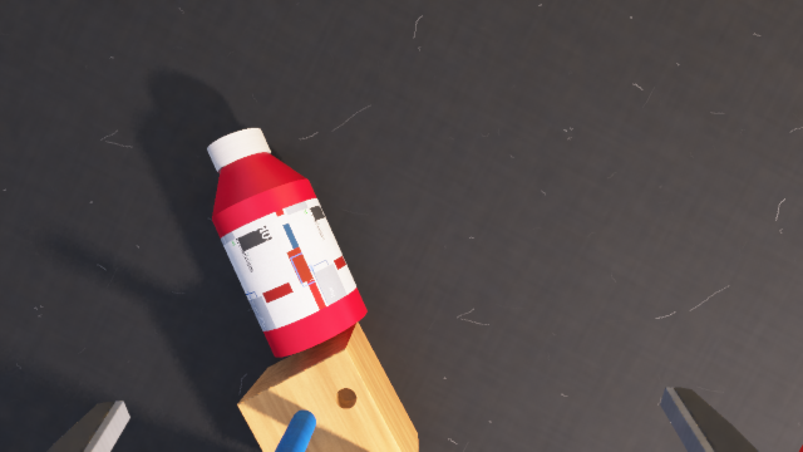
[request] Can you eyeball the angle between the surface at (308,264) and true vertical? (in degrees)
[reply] 58
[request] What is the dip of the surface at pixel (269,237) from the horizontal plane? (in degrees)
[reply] 7
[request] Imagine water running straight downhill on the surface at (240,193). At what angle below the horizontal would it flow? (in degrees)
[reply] 32
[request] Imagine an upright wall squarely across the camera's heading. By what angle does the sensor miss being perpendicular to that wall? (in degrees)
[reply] 3
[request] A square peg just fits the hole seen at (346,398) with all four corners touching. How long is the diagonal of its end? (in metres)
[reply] 0.01
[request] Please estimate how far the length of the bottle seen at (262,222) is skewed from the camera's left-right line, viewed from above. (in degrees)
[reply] 66
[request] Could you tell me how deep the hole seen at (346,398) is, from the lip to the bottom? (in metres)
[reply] 0.01
